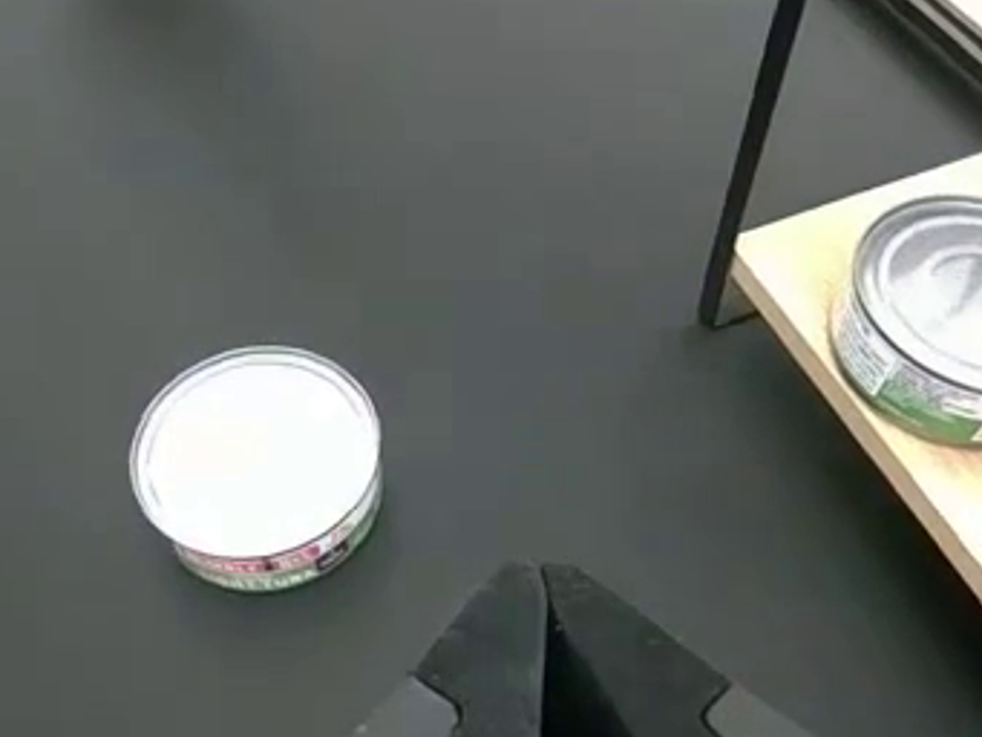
Is the silver-topped can at (x=980, y=329) found to the left or right of the tin at (x=257, y=441) in this wrist-cam image?
Right.
Is the tin at (x=257, y=441) narrower than 0.2 m or not? Return a boolean.
True
For reaching the silver-topped can at (x=980, y=329), does the tin at (x=257, y=441) go up or down in the picture?
Up.
